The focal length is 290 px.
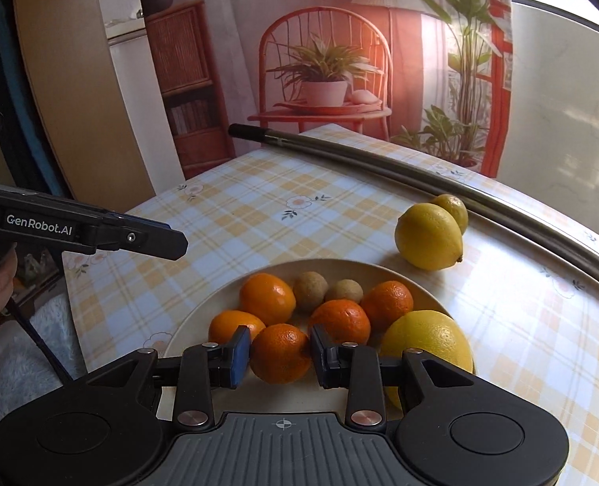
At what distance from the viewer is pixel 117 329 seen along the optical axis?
0.220m

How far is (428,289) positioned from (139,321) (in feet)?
0.830

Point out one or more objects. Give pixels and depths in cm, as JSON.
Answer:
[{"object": "bowl", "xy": [199, 314], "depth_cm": 19.9}]

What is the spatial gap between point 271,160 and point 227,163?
0.246ft

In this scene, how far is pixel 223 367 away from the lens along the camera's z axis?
0.091 m

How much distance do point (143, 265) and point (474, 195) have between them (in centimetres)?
38.5

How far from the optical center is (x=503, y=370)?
16.3 cm

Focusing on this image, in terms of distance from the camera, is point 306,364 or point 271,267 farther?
point 271,267

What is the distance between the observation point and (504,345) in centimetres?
17.9

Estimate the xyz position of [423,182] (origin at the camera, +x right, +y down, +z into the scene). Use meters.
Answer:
(0.157, -0.078, 0.346)

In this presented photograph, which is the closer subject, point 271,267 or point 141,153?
point 271,267

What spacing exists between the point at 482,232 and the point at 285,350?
0.273m

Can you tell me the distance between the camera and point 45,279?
114.0 centimetres

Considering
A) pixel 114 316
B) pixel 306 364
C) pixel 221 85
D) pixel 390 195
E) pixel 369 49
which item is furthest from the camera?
pixel 221 85

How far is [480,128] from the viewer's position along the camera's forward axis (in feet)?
2.866

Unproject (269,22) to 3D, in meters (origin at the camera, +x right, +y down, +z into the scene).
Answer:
(-0.074, -0.661, 0.695)

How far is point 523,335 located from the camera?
18.1cm

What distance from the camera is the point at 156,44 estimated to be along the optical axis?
0.701 meters
